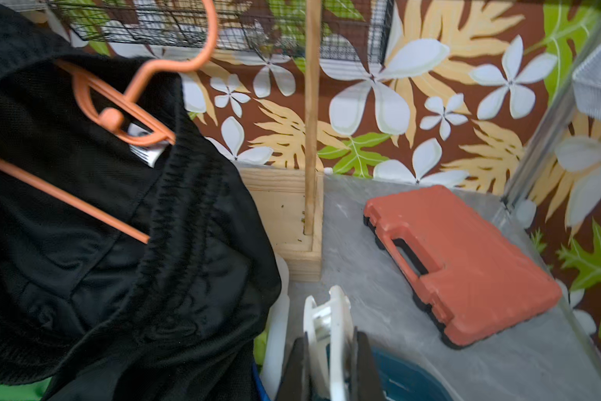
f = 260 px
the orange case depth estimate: 364 millimetres
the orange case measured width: 260 millimetres
